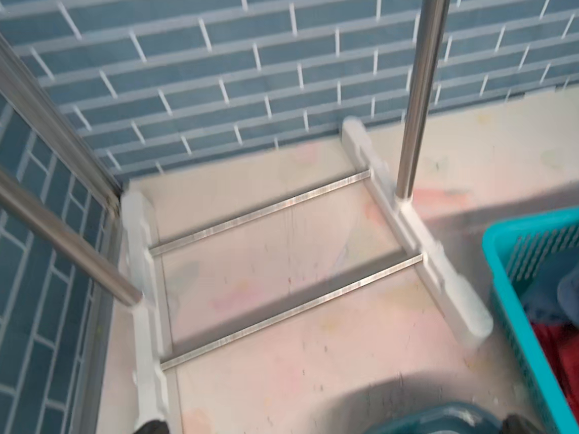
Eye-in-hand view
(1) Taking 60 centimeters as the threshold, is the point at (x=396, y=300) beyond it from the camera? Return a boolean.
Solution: false
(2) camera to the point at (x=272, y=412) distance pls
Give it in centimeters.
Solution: 37.9 centimeters
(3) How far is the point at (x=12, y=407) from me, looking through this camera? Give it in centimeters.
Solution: 40.1 centimeters
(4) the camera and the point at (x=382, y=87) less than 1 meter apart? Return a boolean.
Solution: true
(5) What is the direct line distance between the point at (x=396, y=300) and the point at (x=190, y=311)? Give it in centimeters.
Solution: 27.1 centimeters
